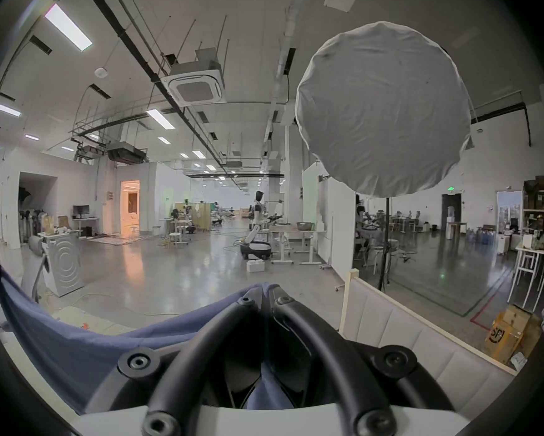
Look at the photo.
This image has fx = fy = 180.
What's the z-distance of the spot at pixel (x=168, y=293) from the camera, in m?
Approximately 2.17 metres.
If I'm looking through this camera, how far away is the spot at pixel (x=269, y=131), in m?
6.54 metres from the camera.
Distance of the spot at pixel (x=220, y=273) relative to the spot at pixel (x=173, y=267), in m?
That's roughly 1.06 metres.
